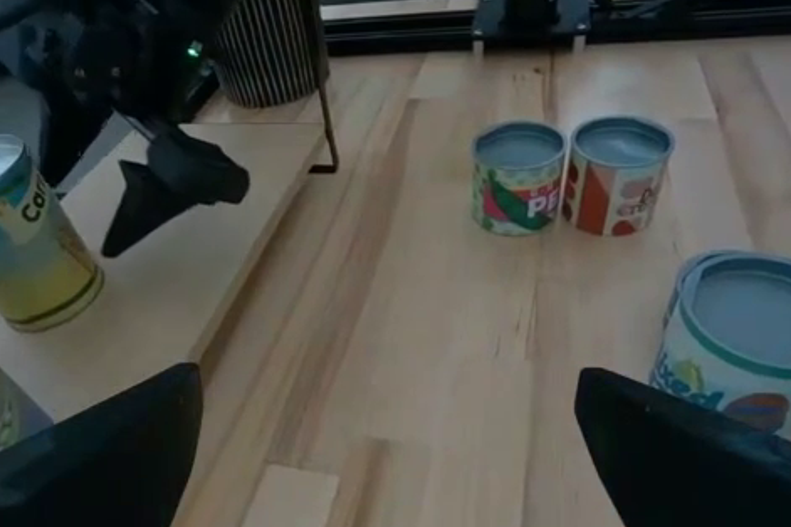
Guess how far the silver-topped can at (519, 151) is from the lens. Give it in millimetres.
It's roughly 383 mm from the lens.
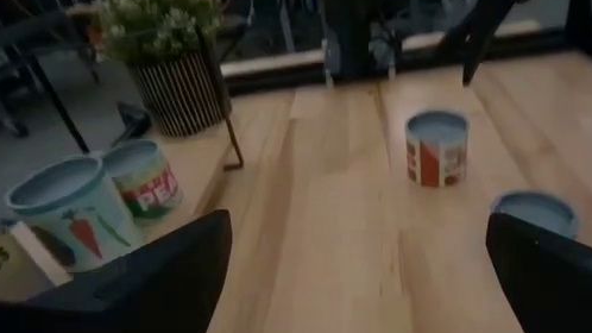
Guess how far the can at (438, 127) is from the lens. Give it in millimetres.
It's roughly 401 mm from the lens.
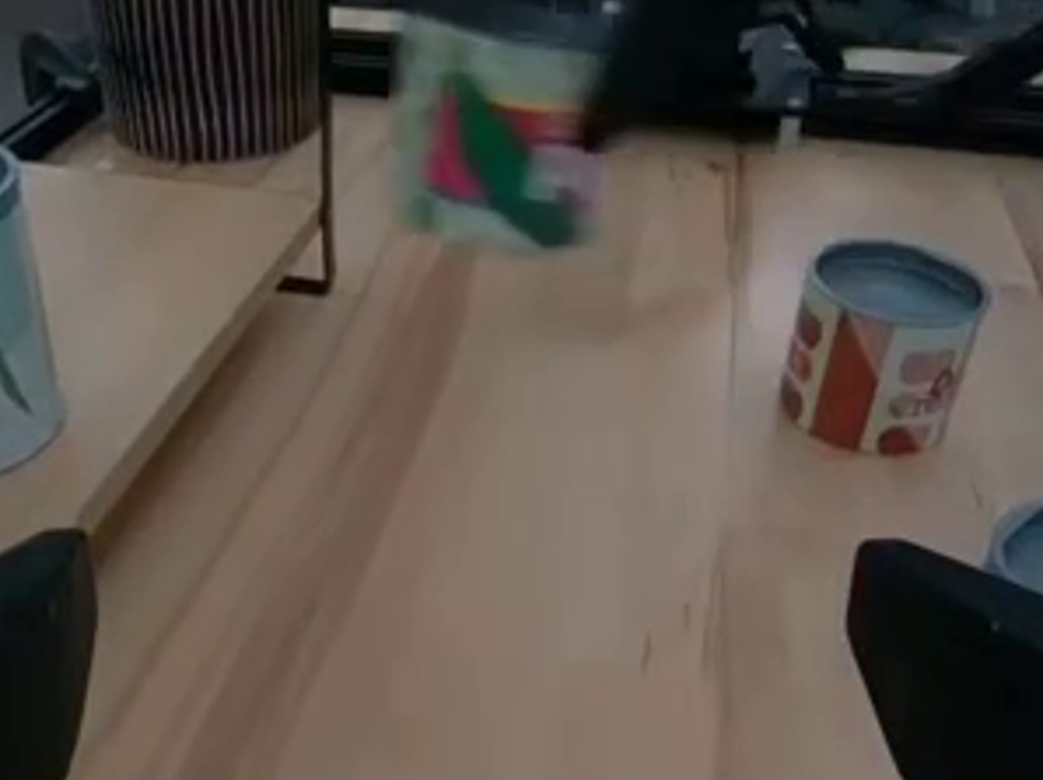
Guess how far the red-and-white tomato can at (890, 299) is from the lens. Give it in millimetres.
It's roughly 414 mm from the lens.
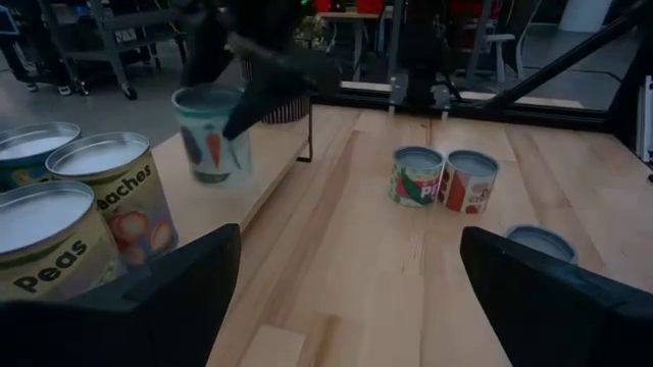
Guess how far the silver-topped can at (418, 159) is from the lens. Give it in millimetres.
It's roughly 427 mm from the lens.
